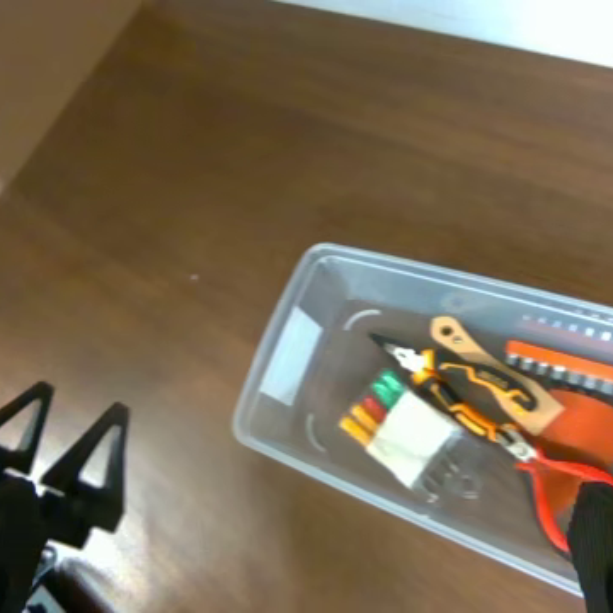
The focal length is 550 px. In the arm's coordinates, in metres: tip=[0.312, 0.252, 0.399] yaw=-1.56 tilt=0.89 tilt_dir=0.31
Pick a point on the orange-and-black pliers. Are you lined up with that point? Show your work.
Orange-and-black pliers: pixel (503, 435)
Where the gripper would land, going straight down: (471, 535)
Gap right in the picture ≈ 0.034 m
Gap up in the picture ≈ 0.074 m
Picture right, in the arm's axes = (cos(yaw), sin(yaw)) = (cos(-1.56), sin(-1.56)) = (0.011, -1.000)
Picture up, in the arm's axes = (-sin(yaw), cos(yaw)) = (1.000, 0.011)
Move = gap right * picture right + gap up * picture up = 0.034 * (0.011, -1.000) + 0.074 * (1.000, 0.011) = (0.074, -0.033) m
Goal = tip + move = (0.312, 0.252) + (0.074, -0.033) = (0.386, 0.219) m
Length of the move = sqrt(0.074^2 + (-0.033)^2) = 0.081 m
Lined up (within 0.02 m)? 0.081 >= 0.02, so no
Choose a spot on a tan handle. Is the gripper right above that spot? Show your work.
Tan handle: pixel (450, 334)
Where the gripper would land, going straight down: (471, 535)
Gap right in the picture ≈ 0.000 m
Gap up in the picture ≈ 0.167 m
Picture right, in the arm's axes = (cos(yaw), sin(yaw)) = (cos(-1.56), sin(-1.56)) = (0.011, -1.000)
Picture up, in the arm's axes = (-sin(yaw), cos(yaw)) = (1.000, 0.011)
Move = gap right * picture right + gap up * picture up = 0.000 * (0.011, -1.000) + 0.167 * (1.000, 0.011) = (0.167, 0.002) m
Goal = tip + move = (0.312, 0.252) + (0.167, 0.002) = (0.479, 0.254) m
Length of the move = sqrt(0.167^2 + 0.002^2) = 0.167 m
Lined up (within 0.02 m)? 0.167 >= 0.02, so no
